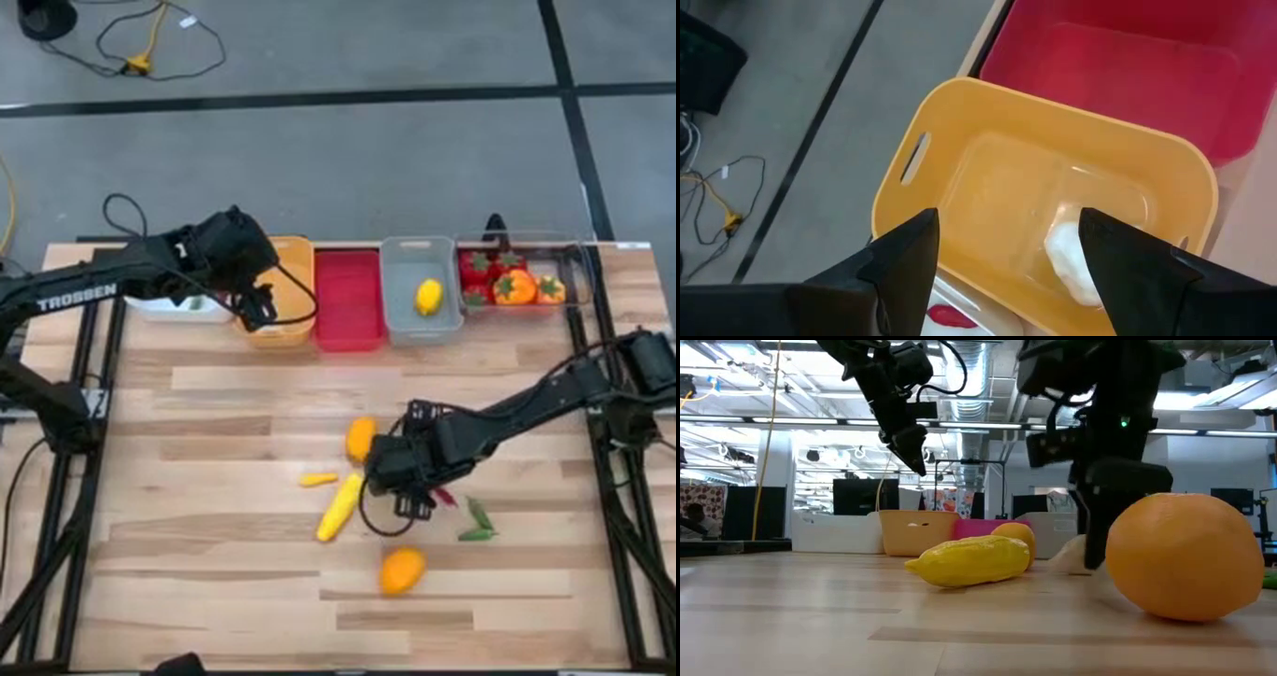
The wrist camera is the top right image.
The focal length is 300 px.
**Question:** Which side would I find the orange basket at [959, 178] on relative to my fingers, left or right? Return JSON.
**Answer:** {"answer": "left"}

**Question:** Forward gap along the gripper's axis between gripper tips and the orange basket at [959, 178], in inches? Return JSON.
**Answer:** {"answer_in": 7.0}

